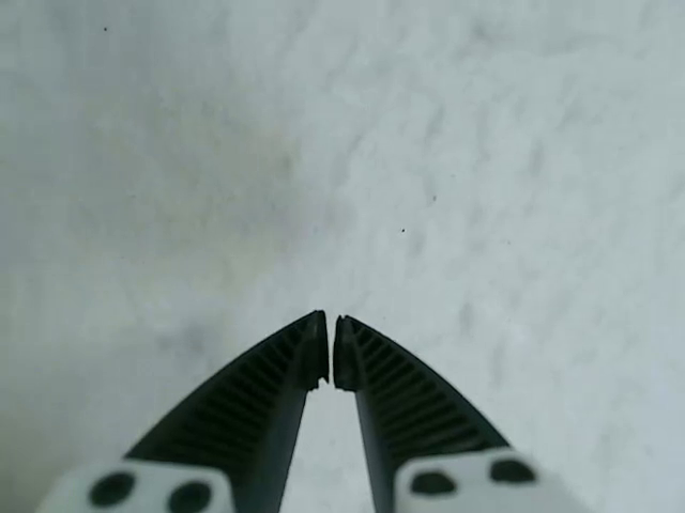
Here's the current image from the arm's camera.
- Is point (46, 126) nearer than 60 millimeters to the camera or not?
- nope
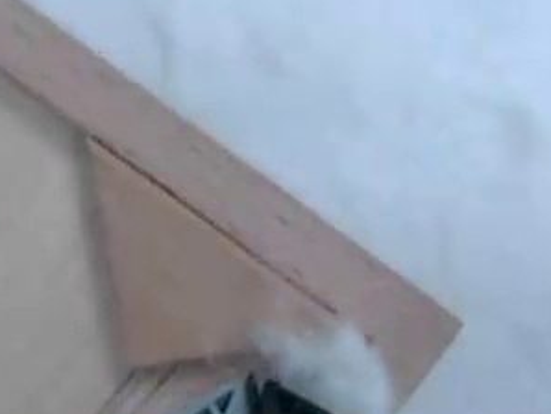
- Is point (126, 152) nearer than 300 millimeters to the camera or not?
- yep
